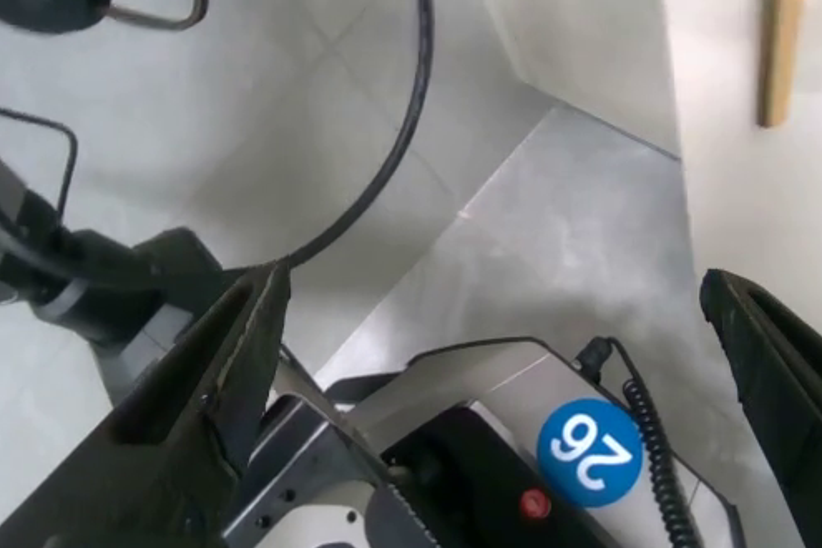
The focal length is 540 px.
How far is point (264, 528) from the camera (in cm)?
37.9
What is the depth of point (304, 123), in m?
0.707
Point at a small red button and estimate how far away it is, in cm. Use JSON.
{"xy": [533, 497], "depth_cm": 50.2}
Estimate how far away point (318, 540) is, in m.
0.349
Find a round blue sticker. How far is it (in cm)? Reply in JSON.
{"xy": [588, 454], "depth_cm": 49.7}
